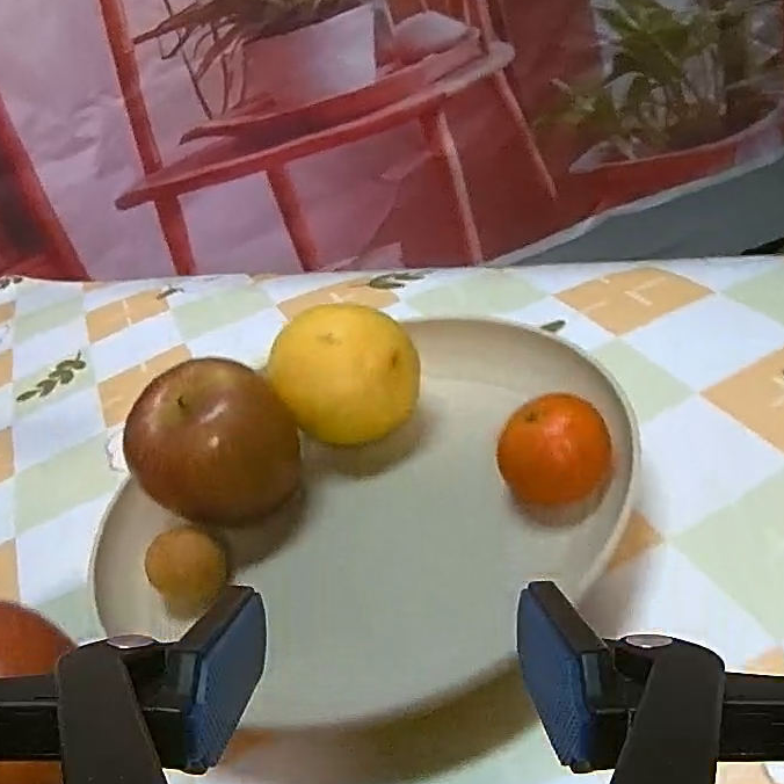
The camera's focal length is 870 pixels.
Q: After rotating this photo by 180 degrees, is the lemon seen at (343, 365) to the right or left of the orange seen at (556, 444)?
A: right
Q: Which way, right or left in the image, would the orange seen at (556, 444) be shoved if the lemon were pushed straight into it?
A: right
